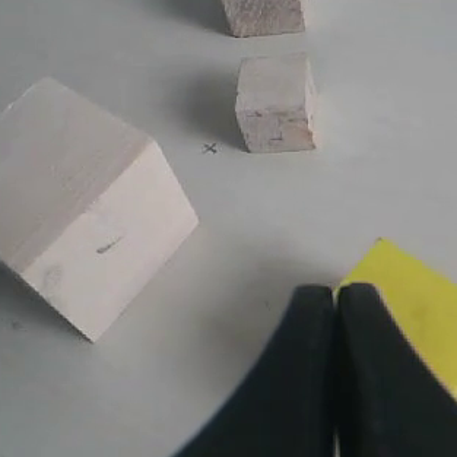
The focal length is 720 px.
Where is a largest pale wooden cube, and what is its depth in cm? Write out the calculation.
Location: (73, 203)
Edges: (9, 268), (133, 127)
Apparent size = √((133 − 9)² + (268 − 127)²) = 188 px
Actual size ≈ 8.0 cm
Distance from the camera = focal length × actual size / apparent size = 720 × 8.0 / 188 = 30.6 cm
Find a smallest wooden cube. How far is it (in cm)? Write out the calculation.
Location: (276, 104)
Edges: (273, 59), (276, 153)
Apparent size = √((276 − 273)² + (153 − 59)²) = 94 px
Actual size ≈ 5.3 cm
Distance from the camera = focal length × actual size / apparent size = 720 × 5.3 / 94 = 40.6 cm
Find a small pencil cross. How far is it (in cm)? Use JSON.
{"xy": [209, 148], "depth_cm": 42.3}
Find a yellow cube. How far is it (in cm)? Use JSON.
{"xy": [438, 317], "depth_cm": 28.1}
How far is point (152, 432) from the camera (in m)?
0.334
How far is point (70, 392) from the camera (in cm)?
35.0
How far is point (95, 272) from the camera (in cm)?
33.7
